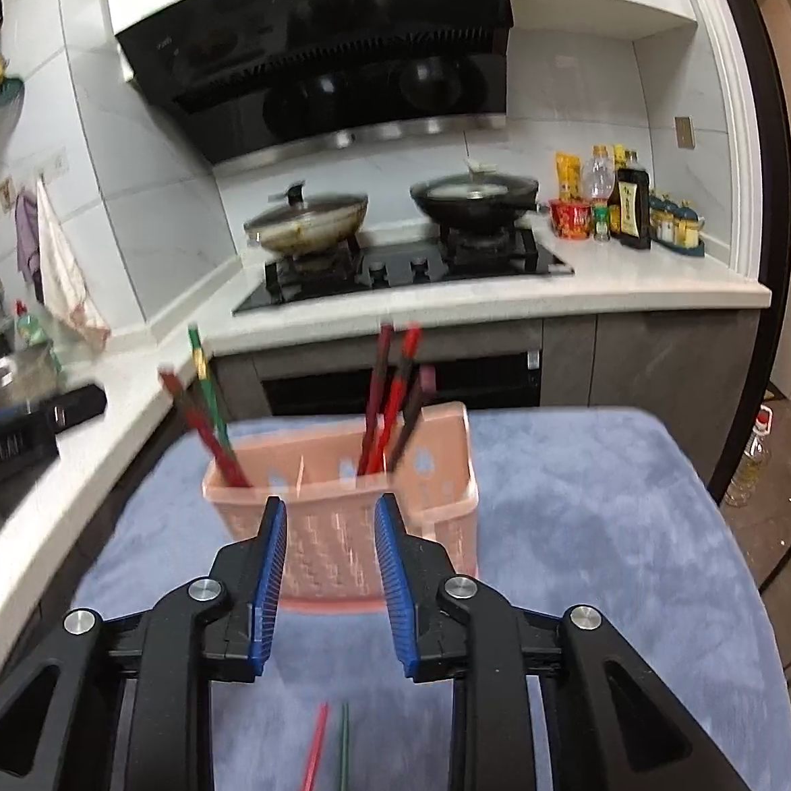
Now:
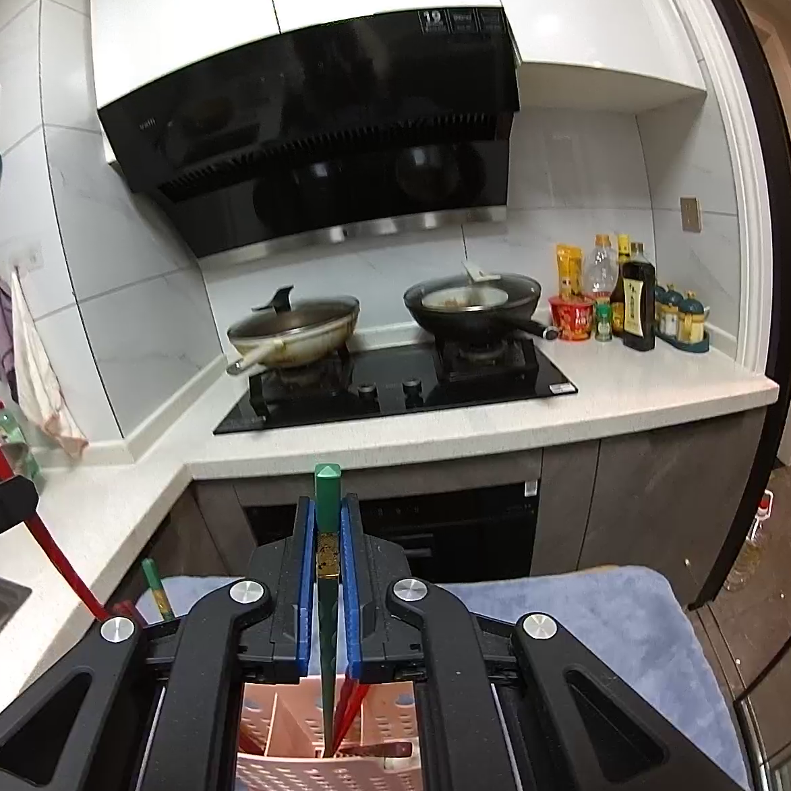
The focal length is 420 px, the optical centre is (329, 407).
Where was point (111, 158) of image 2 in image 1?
[129, 75]
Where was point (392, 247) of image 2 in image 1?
[397, 151]
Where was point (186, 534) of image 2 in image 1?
[206, 409]
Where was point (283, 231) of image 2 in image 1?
[292, 136]
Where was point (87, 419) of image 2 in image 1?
[110, 309]
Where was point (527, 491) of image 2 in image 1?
[530, 362]
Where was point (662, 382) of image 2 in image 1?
[658, 276]
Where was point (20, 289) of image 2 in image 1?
[46, 194]
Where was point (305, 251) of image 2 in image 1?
[313, 157]
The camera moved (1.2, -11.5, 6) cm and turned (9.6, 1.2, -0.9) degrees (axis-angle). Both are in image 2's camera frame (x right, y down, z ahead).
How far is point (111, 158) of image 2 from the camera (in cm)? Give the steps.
Match in image 1: (129, 75)
Lens distortion: too large to triangulate
Estimated depth ≈ 76.5 cm
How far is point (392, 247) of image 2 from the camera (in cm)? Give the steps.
Match in image 1: (397, 151)
Lens distortion: too large to triangulate
Estimated depth ≈ 112.4 cm
